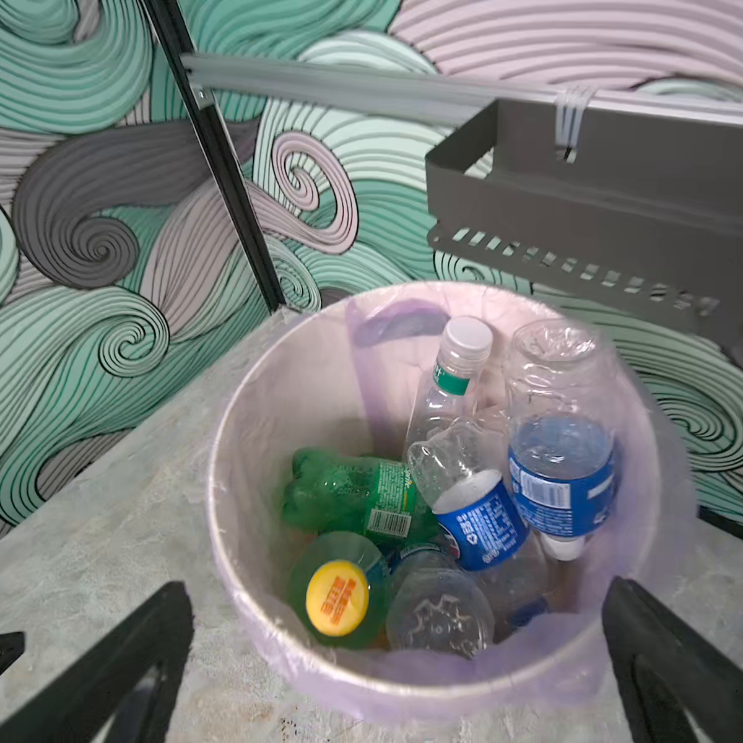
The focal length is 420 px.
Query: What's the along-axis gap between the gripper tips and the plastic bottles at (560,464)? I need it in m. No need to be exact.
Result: 0.15
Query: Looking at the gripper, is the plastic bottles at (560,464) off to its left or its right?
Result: right
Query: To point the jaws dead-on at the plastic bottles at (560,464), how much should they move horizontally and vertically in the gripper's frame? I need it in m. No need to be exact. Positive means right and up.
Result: 0.11, -0.08
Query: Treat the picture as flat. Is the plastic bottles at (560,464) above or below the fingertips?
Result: above
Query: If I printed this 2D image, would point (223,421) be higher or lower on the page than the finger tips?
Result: higher
